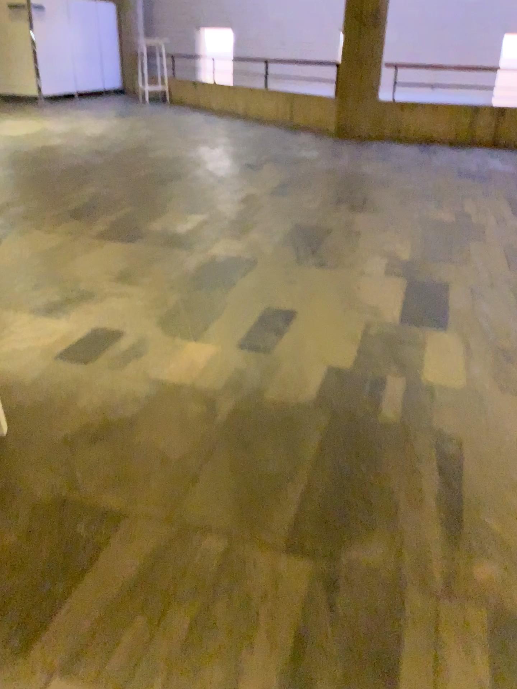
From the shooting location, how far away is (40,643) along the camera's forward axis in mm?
1105

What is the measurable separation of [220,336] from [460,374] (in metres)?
0.92

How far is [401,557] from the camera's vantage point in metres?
1.32

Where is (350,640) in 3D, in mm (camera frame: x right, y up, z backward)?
(183, -598, -1125)

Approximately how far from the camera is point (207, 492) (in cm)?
148

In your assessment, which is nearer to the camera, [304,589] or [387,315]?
[304,589]

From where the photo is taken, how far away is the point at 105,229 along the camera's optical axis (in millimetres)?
3619

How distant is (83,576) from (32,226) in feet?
9.39

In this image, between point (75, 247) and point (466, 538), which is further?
point (75, 247)

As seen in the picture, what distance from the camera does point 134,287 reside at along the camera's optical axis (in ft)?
8.94

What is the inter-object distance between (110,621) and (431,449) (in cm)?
100

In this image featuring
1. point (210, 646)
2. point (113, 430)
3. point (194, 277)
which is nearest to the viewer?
point (210, 646)

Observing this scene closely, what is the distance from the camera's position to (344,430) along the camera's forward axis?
5.76ft

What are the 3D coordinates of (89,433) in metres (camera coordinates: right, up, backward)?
(-0.50, -0.28, -1.69)

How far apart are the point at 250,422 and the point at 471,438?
679mm

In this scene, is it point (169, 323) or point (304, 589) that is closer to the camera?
point (304, 589)

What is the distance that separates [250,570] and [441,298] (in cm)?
186

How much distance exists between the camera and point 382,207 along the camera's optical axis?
4188 mm

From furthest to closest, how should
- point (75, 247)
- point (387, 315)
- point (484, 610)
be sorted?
point (75, 247) → point (387, 315) → point (484, 610)

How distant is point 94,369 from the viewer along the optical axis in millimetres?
2039

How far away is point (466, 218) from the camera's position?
4.03 m

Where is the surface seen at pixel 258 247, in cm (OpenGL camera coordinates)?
(1, 52, -331)

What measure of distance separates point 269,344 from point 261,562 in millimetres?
1058
